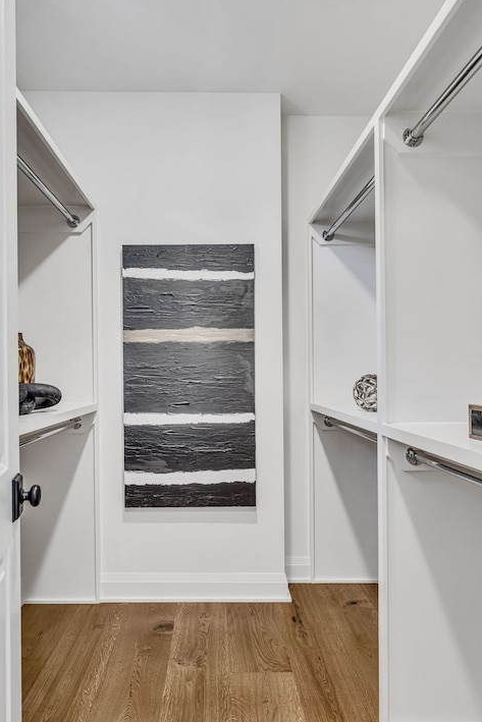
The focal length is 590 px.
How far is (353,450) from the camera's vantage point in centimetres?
325

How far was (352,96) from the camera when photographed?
3.11 m

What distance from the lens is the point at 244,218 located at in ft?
10.0

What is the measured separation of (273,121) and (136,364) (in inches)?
55.9

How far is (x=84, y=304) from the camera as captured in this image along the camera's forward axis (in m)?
2.97

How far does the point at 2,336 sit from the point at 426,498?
131 cm

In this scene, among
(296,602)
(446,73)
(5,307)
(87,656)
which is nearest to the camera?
(5,307)

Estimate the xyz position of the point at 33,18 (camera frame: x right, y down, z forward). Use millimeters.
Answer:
(-837, -1374, 2388)

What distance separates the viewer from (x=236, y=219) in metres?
3.06

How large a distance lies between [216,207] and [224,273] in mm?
349

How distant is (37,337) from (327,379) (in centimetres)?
155

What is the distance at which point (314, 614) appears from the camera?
2.75 metres

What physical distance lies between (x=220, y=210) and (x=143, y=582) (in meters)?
1.93

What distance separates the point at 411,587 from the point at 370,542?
1.51m

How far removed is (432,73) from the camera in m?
1.55

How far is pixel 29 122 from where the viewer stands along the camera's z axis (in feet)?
5.53

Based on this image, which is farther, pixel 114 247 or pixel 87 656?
pixel 114 247

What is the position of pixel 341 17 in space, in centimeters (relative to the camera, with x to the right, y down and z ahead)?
(40, -138, 245)

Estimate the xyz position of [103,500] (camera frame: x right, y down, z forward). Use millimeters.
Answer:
(-705, 715, 2979)

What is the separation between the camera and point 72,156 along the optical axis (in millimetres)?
3024

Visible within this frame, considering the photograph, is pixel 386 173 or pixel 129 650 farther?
pixel 129 650

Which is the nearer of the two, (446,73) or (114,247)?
(446,73)

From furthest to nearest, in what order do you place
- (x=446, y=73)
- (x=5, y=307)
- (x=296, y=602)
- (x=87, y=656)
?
(x=296, y=602) > (x=87, y=656) > (x=446, y=73) > (x=5, y=307)
